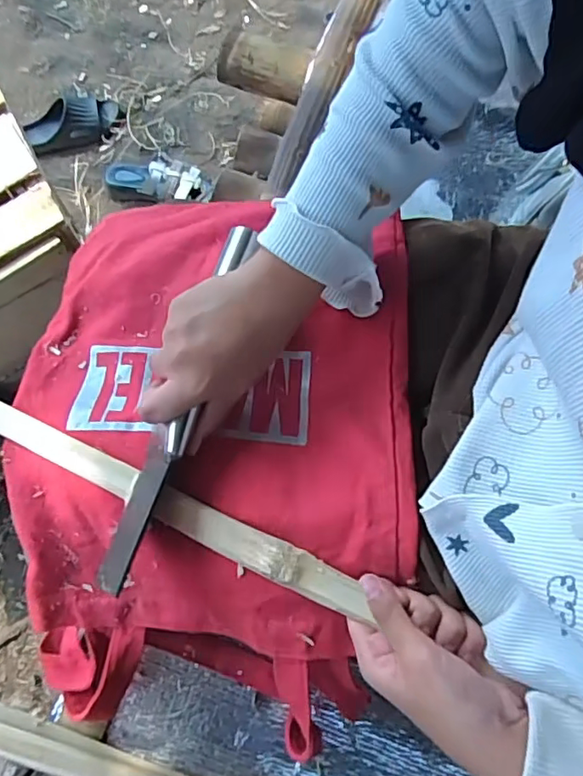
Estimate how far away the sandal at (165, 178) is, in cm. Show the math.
Endpoints: (104, 184), (213, 180)
Physical size ≈ 23.3 cm
Size in the image = √((213 − 104)² + (184 − 180)²) = 109 px
Focal length ≈ 560 px
Depth = focal length × physical size ÷ size in the image = 560 × 23.3 ÷ 109 = 119.7 cm
